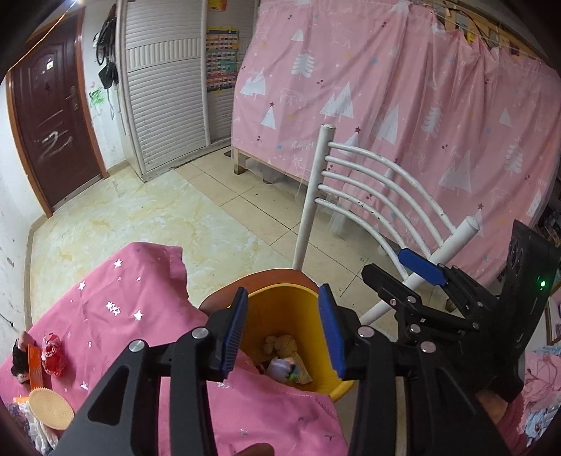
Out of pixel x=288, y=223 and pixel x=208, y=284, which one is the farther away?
Pixel x=288, y=223

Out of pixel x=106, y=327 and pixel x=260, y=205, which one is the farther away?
Pixel x=260, y=205

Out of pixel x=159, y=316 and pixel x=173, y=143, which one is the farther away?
Pixel x=173, y=143

